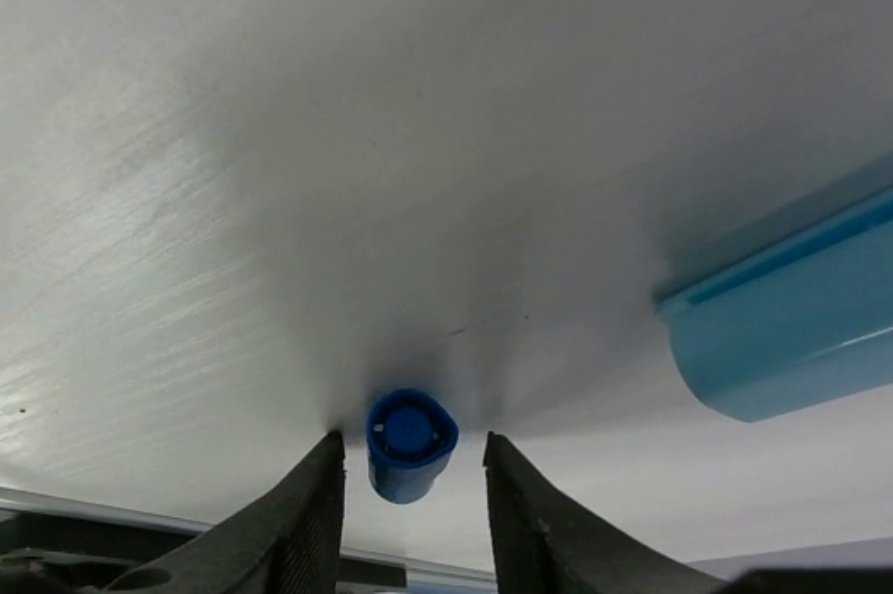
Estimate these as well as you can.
**Scanning the photo from its left edge to its right, does the centre come before or after the pale blue cap at 831,313?**
Before

**Would the camera flash's light be weaker by the time it reached the pale blue cap at 831,313 than at the small dark blue cap at 409,431?**
No

**Viewing this photo the right way up, on which side of the small dark blue cap at 409,431 does the pale blue cap at 831,313 appear: right or left?**
Right

**If the photo is cropped starting at the lower edge, would the small dark blue cap at 409,431 be removed before the pale blue cap at 831,313?**
Yes

